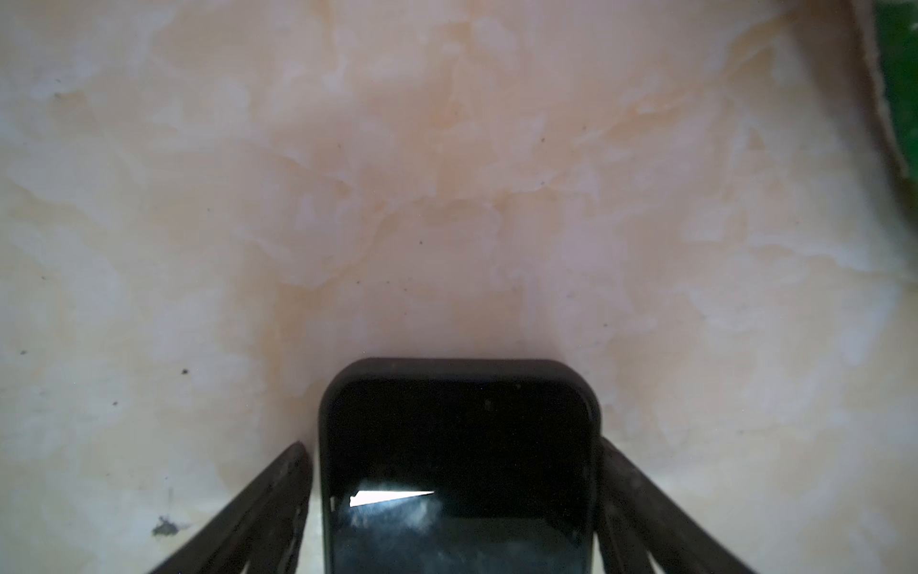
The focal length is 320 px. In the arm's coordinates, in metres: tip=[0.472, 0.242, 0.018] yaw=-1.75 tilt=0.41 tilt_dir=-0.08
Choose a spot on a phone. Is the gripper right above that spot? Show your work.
Phone: at (459, 447)
Where the gripper would land: (441, 456)
Offset right in the image ≈ 0.005 m
Offset up in the image ≈ 0.007 m
Image right, in the arm's axes = (cos(yaw), sin(yaw)) = (cos(-1.75), sin(-1.75)) = (-0.178, -0.984)
Image up, in the arm's axes = (-sin(yaw), cos(yaw)) = (0.984, -0.178)
Move = offset right × image right + offset up × image up = 0.005 × (-0.178, -0.984) + 0.007 × (0.984, -0.178) = (0.006, -0.006) m
New position = tip + move = (0.472, 0.242) + (0.006, -0.006) = (0.478, 0.236) m
Distance to move = √(0.006² + (-0.006)²) = 0.008 m
Lined up (within 0.02 m)? 0.008 < 0.02, so yes
